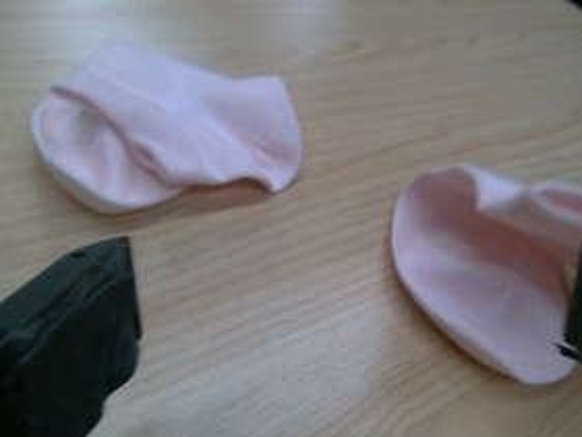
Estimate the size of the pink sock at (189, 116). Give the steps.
Real size ≈ 10.0 cm
Edges: (33, 138), (291, 103)
Apparent size = √((291 − 33)² + (138 − 103)²) = 260 px
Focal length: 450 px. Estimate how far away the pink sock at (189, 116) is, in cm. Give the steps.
Depth = focal length × real size ÷ apparent size = 450 × 10.0 ÷ 260 = 17.3 cm
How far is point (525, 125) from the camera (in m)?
0.283
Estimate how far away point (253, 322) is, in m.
0.150
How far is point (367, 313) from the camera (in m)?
0.163
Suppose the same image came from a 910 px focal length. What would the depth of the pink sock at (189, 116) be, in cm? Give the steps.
Depth = focal length × real size ÷ apparent size = 910 × 10.0 ÷ 260 = 35.0 cm
